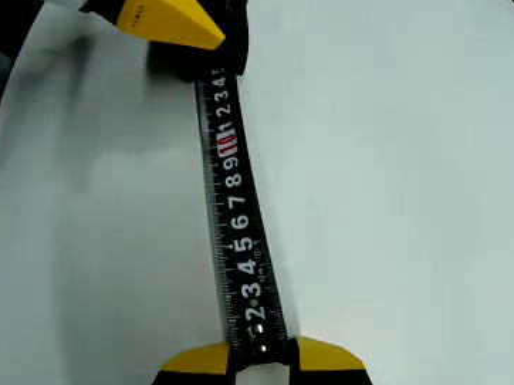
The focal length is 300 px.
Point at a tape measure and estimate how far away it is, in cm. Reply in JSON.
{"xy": [254, 323], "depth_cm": 11.2}
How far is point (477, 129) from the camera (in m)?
0.159
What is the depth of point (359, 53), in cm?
17.6
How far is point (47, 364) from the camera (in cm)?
11.8
